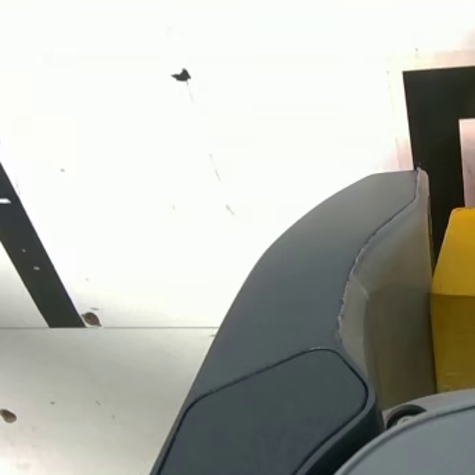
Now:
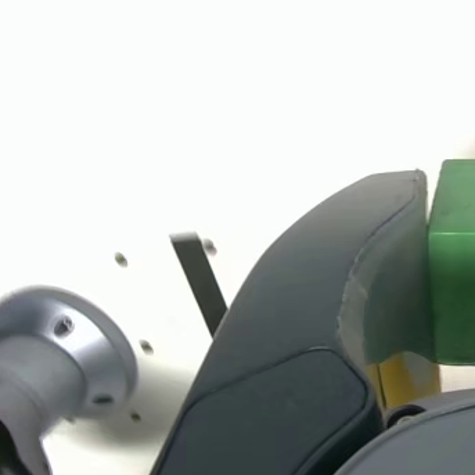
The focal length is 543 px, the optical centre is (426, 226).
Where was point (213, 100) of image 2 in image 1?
out of view
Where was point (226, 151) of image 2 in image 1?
out of view
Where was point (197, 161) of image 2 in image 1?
out of view
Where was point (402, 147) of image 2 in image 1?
out of view
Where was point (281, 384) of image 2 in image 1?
on the gripper
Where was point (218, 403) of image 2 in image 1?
on the gripper
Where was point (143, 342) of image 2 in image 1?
out of view
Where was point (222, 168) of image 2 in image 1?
out of view
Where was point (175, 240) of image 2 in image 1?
out of view
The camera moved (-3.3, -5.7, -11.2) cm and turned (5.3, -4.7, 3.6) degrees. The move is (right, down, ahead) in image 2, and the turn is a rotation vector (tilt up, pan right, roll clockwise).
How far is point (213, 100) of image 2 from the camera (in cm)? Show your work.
Match in image 1: out of view, so can't triangulate
Depth by eye ~ 28.6 cm
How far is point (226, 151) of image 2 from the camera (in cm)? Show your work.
Match in image 1: out of view, so can't triangulate
Depth by eye ~ 29.7 cm
